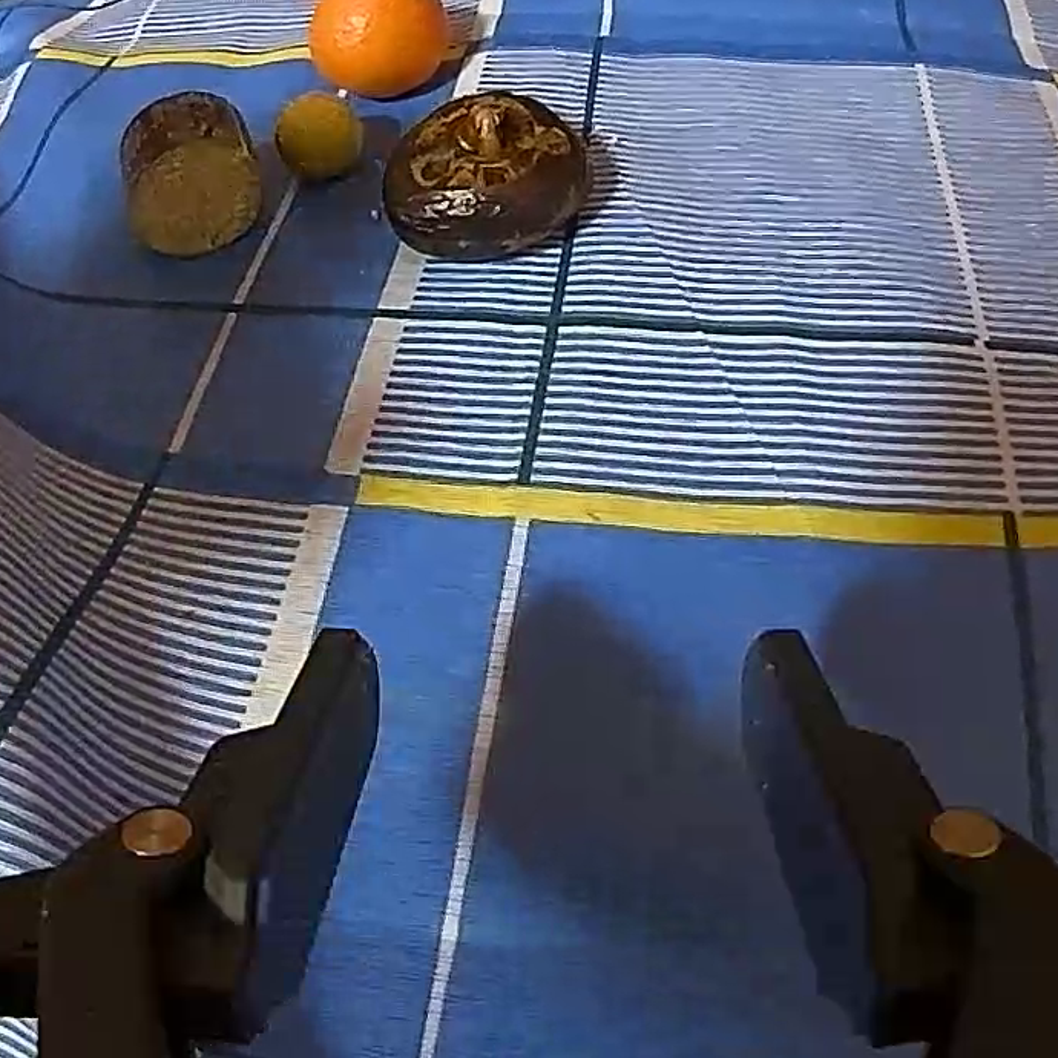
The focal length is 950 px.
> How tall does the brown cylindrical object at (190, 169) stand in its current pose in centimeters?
3.1 cm
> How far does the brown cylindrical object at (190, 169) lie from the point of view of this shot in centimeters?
20.8 cm
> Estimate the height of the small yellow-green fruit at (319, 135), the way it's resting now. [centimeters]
1.6 cm
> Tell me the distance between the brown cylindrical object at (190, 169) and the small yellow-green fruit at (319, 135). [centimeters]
3.7 cm
